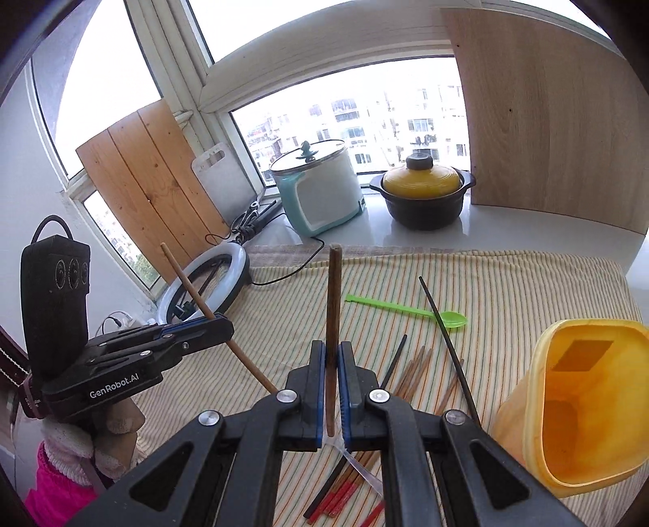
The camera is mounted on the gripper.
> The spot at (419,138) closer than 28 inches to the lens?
yes
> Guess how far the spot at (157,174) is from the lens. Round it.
Its depth is about 18 inches.
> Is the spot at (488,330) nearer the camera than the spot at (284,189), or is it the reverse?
It's the spot at (488,330).
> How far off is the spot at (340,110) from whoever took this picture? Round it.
20 inches from the camera.
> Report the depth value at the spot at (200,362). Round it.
14 inches.
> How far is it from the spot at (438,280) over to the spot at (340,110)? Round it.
About 18 inches.
